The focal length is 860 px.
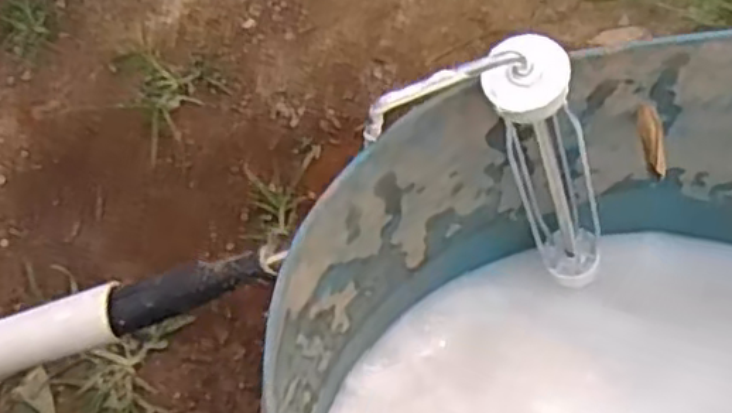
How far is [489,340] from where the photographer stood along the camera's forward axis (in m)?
0.579

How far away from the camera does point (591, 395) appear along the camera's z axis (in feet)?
1.837

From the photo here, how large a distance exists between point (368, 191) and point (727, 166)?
9.59 inches

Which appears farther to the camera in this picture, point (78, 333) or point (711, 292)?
point (711, 292)

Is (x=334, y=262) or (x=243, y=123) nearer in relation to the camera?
(x=334, y=262)

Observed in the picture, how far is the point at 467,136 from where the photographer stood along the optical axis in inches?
17.52

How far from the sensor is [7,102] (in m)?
0.956

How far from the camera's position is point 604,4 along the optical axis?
909mm

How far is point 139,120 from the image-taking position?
0.908m

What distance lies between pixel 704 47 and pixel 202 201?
580 millimetres

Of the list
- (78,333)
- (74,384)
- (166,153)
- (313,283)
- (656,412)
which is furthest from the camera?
(166,153)

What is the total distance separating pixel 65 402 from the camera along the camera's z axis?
31.89 inches

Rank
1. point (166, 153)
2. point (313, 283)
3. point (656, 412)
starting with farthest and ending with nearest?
point (166, 153)
point (656, 412)
point (313, 283)

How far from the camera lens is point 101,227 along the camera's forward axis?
88.7 centimetres

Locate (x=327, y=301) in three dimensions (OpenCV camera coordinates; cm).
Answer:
(-2.0, 5.0, 45.6)

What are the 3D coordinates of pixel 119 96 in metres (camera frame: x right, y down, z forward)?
(-0.269, -0.119, 0.950)

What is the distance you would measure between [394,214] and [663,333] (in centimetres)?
24.0

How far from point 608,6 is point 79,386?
2.145 feet

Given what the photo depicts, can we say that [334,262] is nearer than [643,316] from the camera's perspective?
Yes

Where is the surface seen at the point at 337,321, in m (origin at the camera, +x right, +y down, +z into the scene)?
(-0.016, 0.065, 0.488)

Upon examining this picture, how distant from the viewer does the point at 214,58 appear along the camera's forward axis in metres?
0.950

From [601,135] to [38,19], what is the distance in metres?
0.731

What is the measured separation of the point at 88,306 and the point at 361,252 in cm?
16.0
